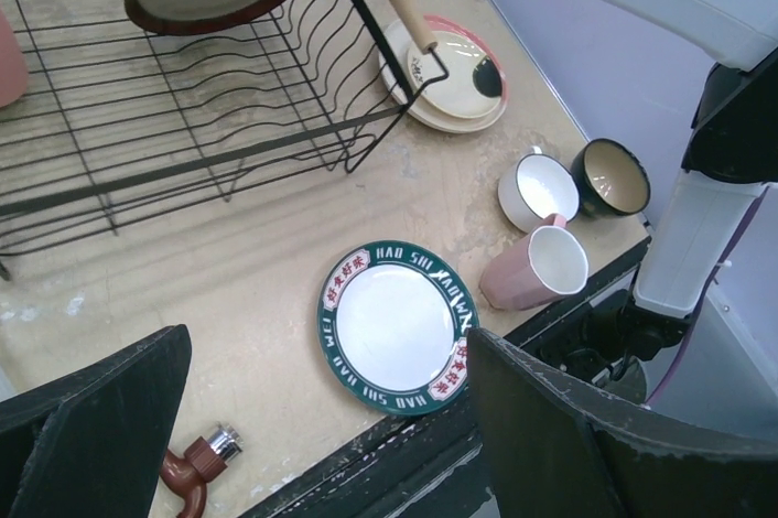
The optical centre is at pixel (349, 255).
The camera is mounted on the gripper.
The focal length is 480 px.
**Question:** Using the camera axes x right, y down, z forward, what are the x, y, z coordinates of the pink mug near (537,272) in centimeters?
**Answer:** (20.1, 1.8, 50.9)

